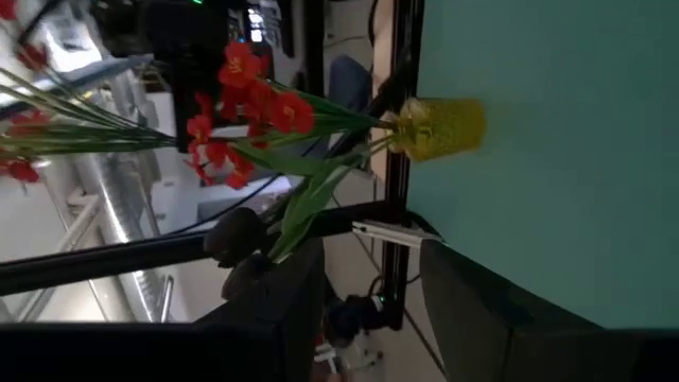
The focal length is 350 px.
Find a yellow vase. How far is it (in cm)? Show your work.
Location: (442, 127)
Opposite edges: (395, 129), (485, 129)
Size in the image = 485 − 395 = 90 px
Physical size ≈ 9.7 cm
Distance = focal length × physical size ÷ size in the image = 350 × 9.7 ÷ 90 = 37.7 cm
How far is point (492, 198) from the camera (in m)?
0.38
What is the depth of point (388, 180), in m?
0.60
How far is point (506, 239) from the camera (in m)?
0.37
